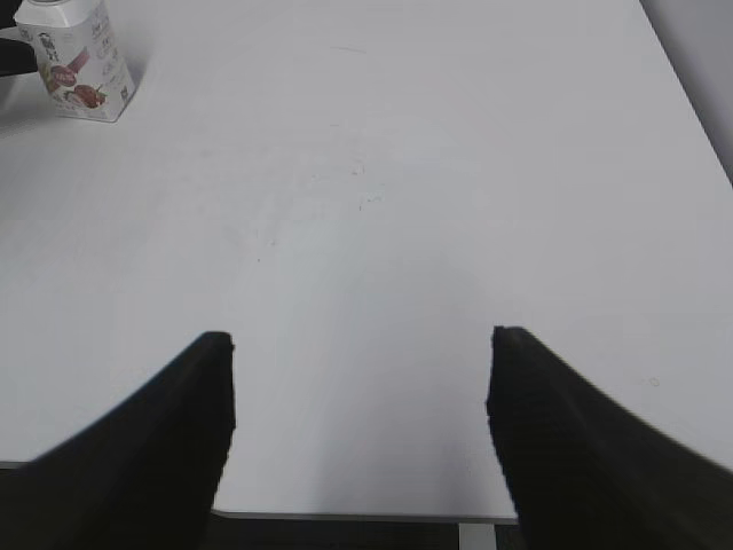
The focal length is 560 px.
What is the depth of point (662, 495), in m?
0.064
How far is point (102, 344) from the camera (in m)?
0.374
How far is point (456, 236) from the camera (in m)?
0.438
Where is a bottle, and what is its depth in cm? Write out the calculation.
Position in the image: (81, 68)
Edge pixels: (39, 71), (116, 43)
Size in the image = √((116 − 39)² + (71 − 43)²) = 82 px
Physical size ≈ 6.4 cm
Depth = focal length × physical size ÷ size in the image = 560 × 6.4 ÷ 82 = 43.7 cm
